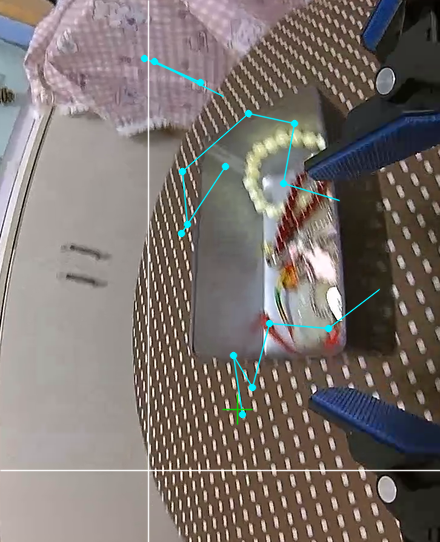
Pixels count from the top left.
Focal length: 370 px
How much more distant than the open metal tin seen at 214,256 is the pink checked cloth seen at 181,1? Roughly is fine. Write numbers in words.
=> thirty-eight centimetres
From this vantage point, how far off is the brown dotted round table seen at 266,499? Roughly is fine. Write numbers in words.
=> twenty-one centimetres
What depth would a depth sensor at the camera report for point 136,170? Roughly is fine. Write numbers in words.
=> ninety-nine centimetres
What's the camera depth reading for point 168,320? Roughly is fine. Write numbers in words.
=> thirty-three centimetres
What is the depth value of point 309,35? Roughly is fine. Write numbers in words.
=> twenty-nine centimetres
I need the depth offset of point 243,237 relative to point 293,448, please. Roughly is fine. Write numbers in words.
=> four centimetres
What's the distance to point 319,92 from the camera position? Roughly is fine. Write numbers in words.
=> eighteen centimetres
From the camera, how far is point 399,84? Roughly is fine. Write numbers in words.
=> seven centimetres
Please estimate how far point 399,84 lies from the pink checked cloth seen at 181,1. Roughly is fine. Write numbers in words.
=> seventy-five centimetres
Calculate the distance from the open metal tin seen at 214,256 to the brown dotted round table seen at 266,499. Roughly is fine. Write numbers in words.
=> sixteen centimetres
